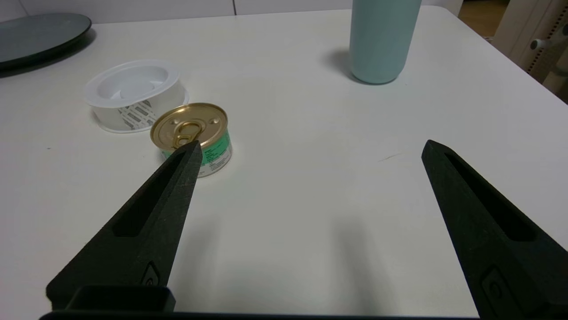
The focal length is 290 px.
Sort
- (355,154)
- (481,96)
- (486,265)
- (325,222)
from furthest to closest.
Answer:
1. (481,96)
2. (355,154)
3. (325,222)
4. (486,265)

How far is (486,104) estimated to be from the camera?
0.327m

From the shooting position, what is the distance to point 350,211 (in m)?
0.234

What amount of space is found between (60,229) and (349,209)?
23.7 cm

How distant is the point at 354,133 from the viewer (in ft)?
0.993

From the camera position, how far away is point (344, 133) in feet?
0.997

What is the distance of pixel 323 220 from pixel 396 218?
0.057 metres

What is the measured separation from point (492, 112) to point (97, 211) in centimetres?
40.8

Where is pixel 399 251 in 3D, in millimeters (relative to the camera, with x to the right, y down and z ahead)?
(82, 63, 208)

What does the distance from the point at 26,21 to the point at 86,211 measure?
54.5 centimetres

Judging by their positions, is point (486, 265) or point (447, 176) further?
point (447, 176)

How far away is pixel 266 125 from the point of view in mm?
321

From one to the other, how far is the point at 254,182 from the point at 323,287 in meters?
0.108

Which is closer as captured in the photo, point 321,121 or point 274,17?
point 321,121

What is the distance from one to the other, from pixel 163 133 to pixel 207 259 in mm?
119

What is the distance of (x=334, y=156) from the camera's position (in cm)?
28.0

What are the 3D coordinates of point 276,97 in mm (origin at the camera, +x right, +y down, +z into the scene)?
(-12, -83, 360)

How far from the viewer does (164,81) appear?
33.5 centimetres

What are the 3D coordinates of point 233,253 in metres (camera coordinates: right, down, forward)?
(-0.039, 0.066, 0.214)

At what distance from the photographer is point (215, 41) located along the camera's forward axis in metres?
0.499

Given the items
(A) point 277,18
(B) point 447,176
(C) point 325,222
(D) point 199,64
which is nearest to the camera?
(B) point 447,176

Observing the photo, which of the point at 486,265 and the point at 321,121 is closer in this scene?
the point at 486,265

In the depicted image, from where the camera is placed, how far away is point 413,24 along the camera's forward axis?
0.319 metres
